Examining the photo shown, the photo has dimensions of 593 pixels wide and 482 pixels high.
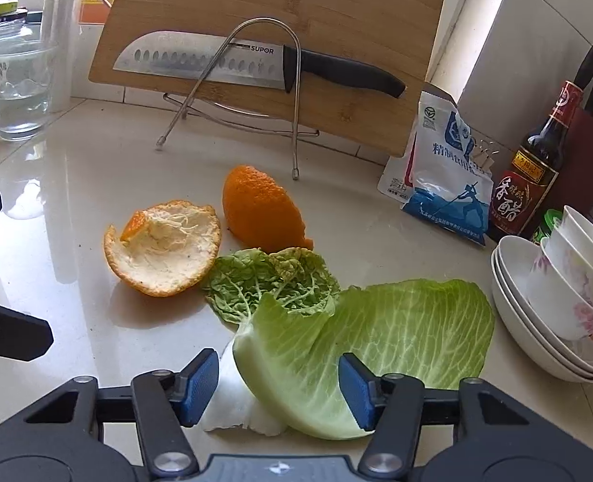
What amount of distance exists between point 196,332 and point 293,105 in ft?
0.83

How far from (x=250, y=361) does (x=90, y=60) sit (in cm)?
45.0

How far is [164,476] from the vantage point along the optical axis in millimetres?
48

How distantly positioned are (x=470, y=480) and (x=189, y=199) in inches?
10.89

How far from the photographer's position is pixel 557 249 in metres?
0.25

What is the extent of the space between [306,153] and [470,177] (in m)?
0.20

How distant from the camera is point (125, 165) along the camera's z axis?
11.72 inches

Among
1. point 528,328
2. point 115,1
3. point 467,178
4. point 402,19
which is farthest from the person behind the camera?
point 467,178

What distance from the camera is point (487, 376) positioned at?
23.0cm

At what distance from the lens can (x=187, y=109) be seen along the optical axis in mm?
424

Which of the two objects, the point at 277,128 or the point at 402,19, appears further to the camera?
the point at 277,128

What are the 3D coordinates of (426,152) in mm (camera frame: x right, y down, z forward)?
(149, -104, 388)

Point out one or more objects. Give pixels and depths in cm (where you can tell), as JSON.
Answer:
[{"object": "crinkled leaf", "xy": [275, 282]}, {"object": "large cabbage leaf", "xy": [368, 345], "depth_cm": 17.1}, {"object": "open orange peel", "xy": [164, 247], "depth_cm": 20.8}]

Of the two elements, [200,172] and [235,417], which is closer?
[235,417]

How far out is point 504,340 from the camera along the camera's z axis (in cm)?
27.1

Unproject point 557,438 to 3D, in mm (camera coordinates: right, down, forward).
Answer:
(56, 39, 52)

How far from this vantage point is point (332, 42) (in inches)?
13.26

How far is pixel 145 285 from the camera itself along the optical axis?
181 millimetres
